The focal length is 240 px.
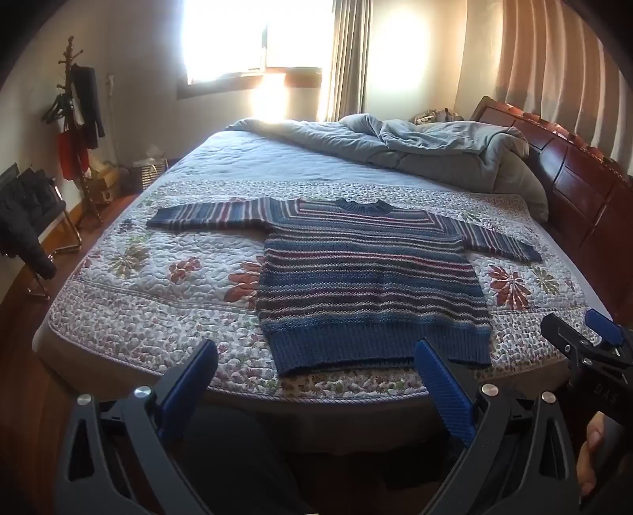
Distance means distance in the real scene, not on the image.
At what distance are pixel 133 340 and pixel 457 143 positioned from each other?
1358mm

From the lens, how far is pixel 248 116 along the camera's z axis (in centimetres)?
184.3

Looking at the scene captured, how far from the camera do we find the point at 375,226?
64.4 cm

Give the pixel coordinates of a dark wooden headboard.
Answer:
(573, 174)

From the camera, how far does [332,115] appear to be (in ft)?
5.745

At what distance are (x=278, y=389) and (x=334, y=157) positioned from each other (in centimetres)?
115.1

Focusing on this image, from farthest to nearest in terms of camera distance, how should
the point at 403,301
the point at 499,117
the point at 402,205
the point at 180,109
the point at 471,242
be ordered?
the point at 180,109 > the point at 499,117 > the point at 402,205 > the point at 471,242 > the point at 403,301

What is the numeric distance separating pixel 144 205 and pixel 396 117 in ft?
6.950

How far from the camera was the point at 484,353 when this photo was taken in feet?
1.166

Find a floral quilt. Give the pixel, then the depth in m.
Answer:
[158, 277], 0.445 m

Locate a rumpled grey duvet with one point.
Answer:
(395, 143)

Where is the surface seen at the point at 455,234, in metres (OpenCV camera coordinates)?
(0.413, -0.104, 0.632)

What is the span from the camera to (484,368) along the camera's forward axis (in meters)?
0.339

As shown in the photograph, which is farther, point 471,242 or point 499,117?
point 499,117

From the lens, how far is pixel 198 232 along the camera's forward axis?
1.916 ft

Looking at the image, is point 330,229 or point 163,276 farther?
point 330,229

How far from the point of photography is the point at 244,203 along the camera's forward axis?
69.7 cm

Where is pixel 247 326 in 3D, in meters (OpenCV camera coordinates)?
(-0.119, 0.099, 0.401)

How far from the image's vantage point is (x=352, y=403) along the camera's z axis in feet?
1.063

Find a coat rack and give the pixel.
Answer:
(75, 118)

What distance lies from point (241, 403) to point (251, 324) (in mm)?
141

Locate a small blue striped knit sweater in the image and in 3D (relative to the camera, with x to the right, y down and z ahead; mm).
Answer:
(367, 277), at (105, 16, 489)
